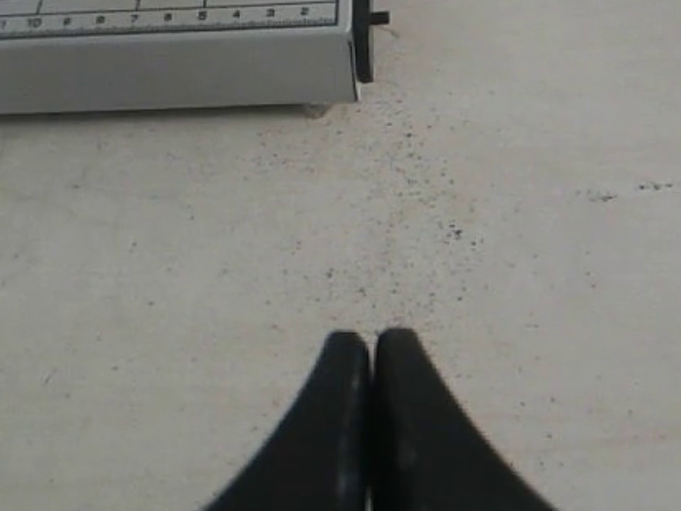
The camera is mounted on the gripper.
Q: What is the depth value of point <452, 478> (cm)?
A: ~8.1 cm
Q: i need the depth for point <652, 285>
[cm]
A: ~21.8 cm
Q: So how far away from us is point <187, 133> in this picture (cm)?
A: ~26.2 cm
Q: Checking: how far is point <504, 111> from point <509, 166> (cm)?
A: ~2.1 cm
